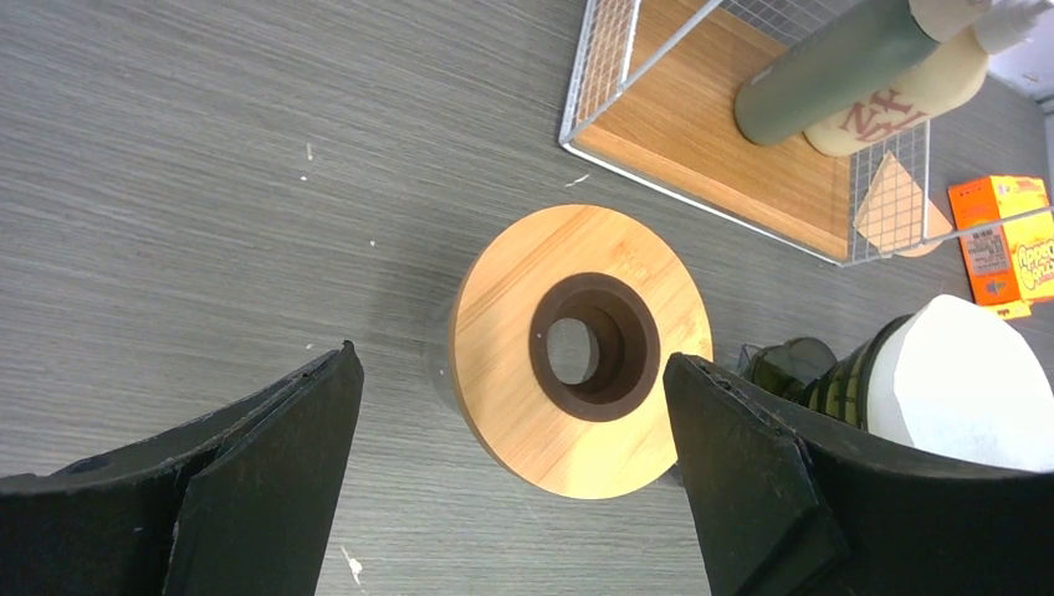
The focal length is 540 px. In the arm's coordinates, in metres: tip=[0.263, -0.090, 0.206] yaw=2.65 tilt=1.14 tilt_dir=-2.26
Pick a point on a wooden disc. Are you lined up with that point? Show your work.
Wooden disc: at (591, 460)
Going straight down, the gripper lands at: (462, 378)
Offset right in the picture ~ 0.053 m
Offset up in the picture ~ -0.029 m
Picture right, in the arm's axes = (cos(yaw), sin(yaw)) = (cos(2.65), sin(2.65)) = (-0.882, 0.472)
Picture up, in the arm's axes = (-sin(yaw), cos(yaw)) = (-0.472, -0.882)
Move = offset right * picture right + offset up * picture up = 0.053 * (-0.882, 0.472) + (-0.029) * (-0.472, -0.882) = (-0.033, 0.051) m
New position = tip + move = (0.263, -0.090) + (-0.033, 0.051) = (0.230, -0.039) m
Length of the move = sqrt((-0.033)**2 + 0.051**2) = 0.061 m
Lined up (within 0.02 m)? 0.061 >= 0.02, so no
